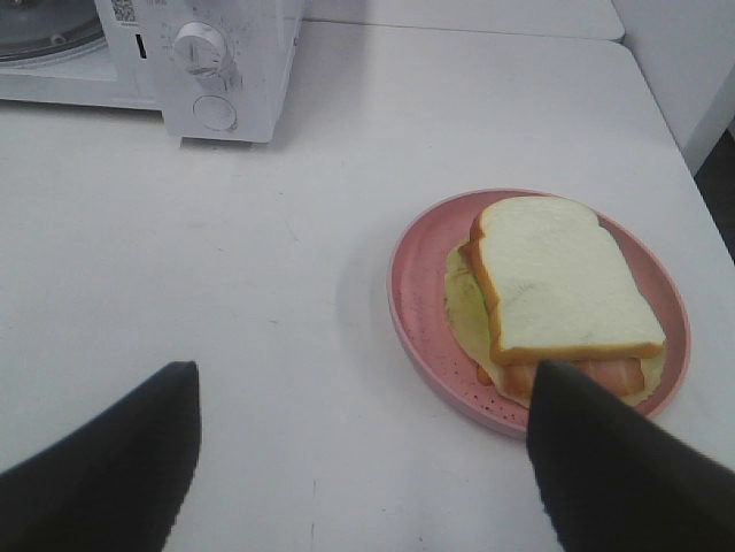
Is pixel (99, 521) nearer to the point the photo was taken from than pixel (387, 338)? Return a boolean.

True

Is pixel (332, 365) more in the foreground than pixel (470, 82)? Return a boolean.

True

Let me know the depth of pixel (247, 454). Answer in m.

Around 0.356 m.

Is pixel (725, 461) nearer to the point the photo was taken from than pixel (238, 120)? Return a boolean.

True

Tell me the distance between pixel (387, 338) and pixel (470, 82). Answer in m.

Around 0.332 m.

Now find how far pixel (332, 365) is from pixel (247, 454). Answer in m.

Around 0.080 m.

